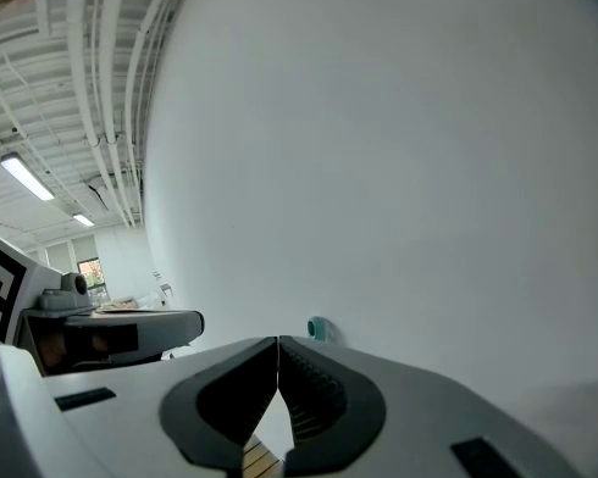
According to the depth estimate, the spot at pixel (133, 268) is 372.2 cm from the camera.
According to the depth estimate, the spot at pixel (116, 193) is 207.1 cm from the camera.
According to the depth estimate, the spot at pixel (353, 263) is 18.8 cm from the camera.
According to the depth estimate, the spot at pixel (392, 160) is 14.2 cm from the camera.
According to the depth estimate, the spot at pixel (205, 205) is 43.2 cm from the camera.
